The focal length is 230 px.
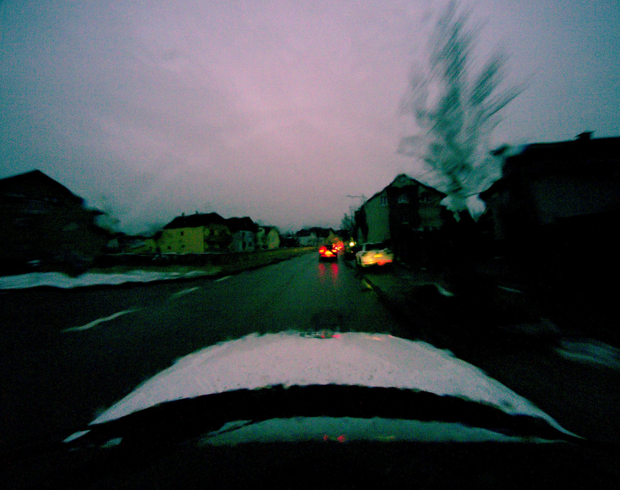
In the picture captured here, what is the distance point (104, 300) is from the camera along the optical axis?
6.59 meters

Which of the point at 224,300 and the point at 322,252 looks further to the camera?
the point at 322,252

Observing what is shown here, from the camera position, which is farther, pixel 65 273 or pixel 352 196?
pixel 352 196

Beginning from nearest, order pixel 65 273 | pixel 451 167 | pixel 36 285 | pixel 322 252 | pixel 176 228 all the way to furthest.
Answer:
pixel 451 167
pixel 36 285
pixel 65 273
pixel 322 252
pixel 176 228

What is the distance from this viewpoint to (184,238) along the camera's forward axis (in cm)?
5211

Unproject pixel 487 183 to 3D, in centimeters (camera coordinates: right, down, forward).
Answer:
(337, -115, 451)

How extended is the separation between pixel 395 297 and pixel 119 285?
32.5 ft

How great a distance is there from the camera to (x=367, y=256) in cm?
1307

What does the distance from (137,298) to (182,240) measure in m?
51.9

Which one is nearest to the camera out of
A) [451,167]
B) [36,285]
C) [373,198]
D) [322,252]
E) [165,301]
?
[451,167]

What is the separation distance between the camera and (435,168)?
4253 millimetres

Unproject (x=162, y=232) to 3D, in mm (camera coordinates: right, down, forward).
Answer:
(-17183, -1227, 26262)

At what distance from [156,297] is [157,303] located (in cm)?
83

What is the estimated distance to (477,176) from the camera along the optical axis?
4389 mm

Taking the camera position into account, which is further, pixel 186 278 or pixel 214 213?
pixel 214 213

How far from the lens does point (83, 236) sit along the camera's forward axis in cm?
3040

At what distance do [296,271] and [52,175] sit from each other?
447 inches

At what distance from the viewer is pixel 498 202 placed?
77.9 ft

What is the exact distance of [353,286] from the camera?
8.59m

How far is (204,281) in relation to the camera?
980cm

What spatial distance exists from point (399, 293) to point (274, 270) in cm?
881

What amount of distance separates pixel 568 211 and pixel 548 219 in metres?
1.08

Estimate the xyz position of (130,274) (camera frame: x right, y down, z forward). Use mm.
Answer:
(-9437, 1542, 11882)
